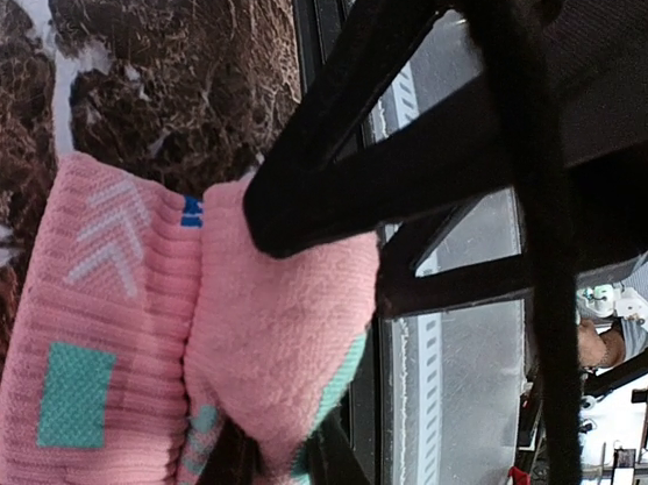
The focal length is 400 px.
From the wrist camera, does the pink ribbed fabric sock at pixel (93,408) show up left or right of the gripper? Easy: left.
